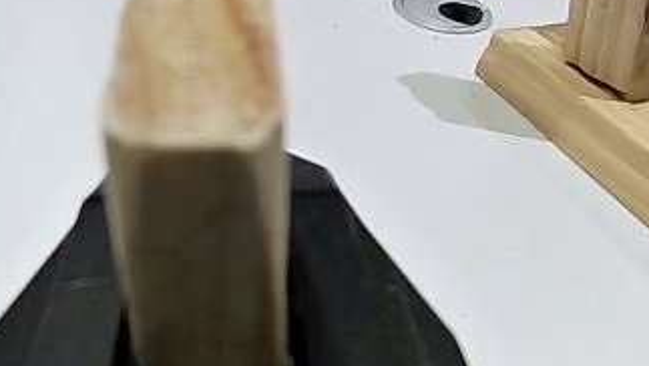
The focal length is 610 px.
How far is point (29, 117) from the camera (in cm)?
25.0
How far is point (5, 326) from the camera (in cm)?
6.2
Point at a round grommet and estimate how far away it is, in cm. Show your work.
Position in the image: (445, 11)
Edge pixels: (396, 11), (489, 11)
Size in pixels = 489 − 396 = 93 px
Actual size ≈ 5.8 cm
Depth = focal length × actual size / size in pixels = 610 × 5.8 / 93 = 38.0 cm
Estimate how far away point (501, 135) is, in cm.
27.2
